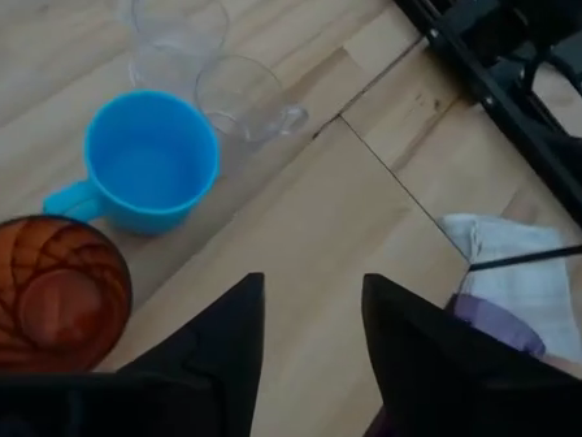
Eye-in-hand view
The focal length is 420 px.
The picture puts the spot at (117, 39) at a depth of 37.3 centimetres.
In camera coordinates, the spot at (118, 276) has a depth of 23.2 centimetres.
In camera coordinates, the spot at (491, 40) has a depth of 49.2 centimetres.
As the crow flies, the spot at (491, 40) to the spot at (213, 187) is 36.9 centimetres.
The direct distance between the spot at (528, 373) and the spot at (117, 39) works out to 40.9 centimetres.
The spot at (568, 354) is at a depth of 45.7 centimetres.
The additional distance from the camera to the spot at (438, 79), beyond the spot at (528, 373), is 46.7 centimetres.
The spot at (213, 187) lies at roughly 37.8 centimetres from the camera.
